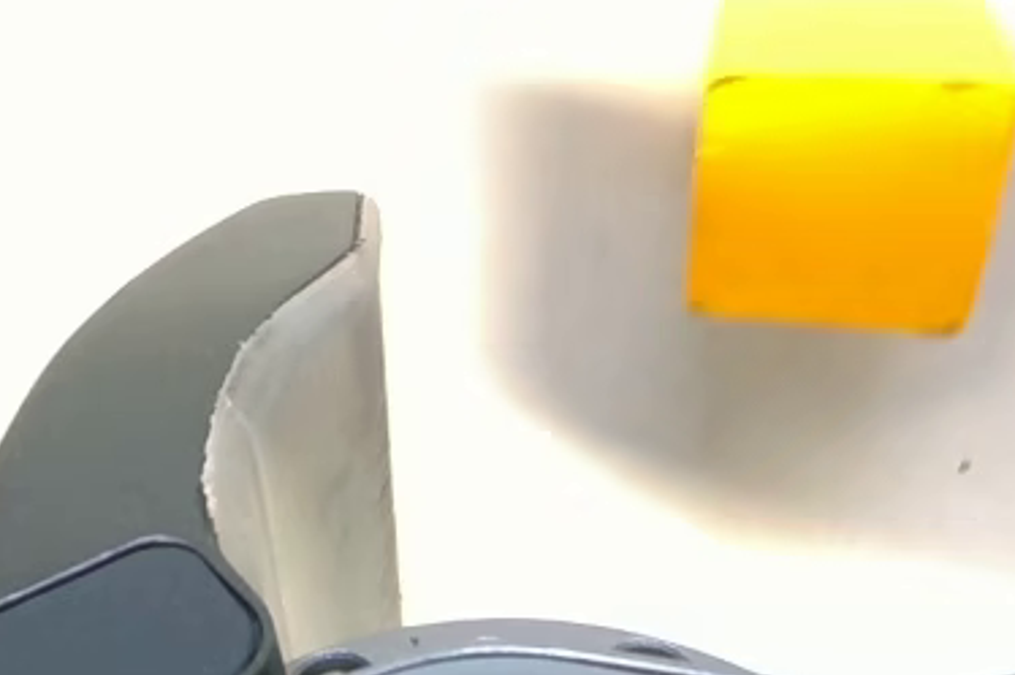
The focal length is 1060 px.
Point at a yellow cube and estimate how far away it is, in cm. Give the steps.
Pixel: (853, 158)
Endpoints: (695, 144), (1011, 170)
Size in pixels = √((1011 - 695)² + (170 - 144)²) = 317 px
Physical size ≈ 4.2 cm
Depth = focal length · physical size / size in pixels = 1060 · 4.2 / 317 = 14.0 cm
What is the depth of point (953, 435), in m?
0.21
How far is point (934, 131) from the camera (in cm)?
14.2
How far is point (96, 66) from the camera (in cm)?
22.6
